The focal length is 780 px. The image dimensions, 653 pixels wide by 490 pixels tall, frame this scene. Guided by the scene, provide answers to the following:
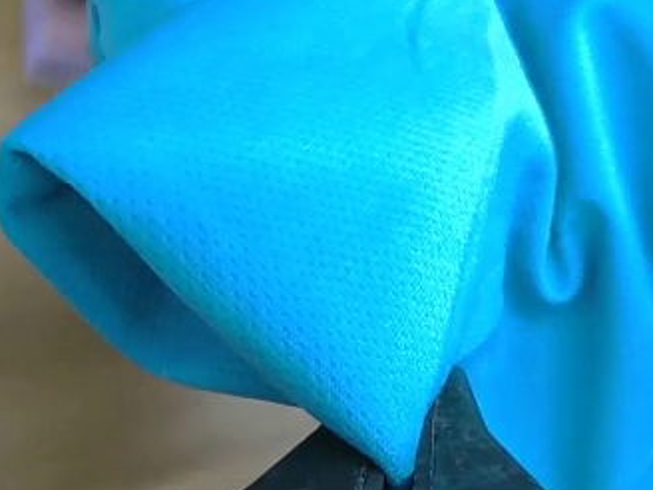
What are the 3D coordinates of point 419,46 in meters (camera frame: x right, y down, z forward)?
(0.015, -0.031, 0.124)

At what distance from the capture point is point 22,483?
0.936 ft

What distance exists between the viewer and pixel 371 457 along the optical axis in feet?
0.305

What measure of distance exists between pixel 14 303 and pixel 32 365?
0.023m

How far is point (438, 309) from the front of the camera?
104 millimetres

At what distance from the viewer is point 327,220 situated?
102mm

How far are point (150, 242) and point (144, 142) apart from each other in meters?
0.012

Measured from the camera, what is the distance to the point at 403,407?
0.098 meters

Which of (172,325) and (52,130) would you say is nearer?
(52,130)

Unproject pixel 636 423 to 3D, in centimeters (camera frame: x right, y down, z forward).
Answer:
(7.3, 4.2, 17.5)

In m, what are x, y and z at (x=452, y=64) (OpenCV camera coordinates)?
(0.020, -0.029, 0.125)

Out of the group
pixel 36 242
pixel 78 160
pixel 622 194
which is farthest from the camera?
pixel 622 194

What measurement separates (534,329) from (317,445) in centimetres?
8.5

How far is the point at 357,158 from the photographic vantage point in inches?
4.18

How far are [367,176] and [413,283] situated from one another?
16 millimetres

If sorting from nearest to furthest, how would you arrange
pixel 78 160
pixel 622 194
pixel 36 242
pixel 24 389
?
pixel 78 160 → pixel 36 242 → pixel 622 194 → pixel 24 389

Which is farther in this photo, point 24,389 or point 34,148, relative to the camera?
point 24,389

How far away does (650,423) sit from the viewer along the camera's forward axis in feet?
0.588

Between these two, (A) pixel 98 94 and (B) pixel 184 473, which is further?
(B) pixel 184 473

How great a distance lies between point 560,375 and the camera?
17.3 centimetres

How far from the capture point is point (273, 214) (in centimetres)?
10.0

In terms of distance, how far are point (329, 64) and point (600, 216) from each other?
7.5cm
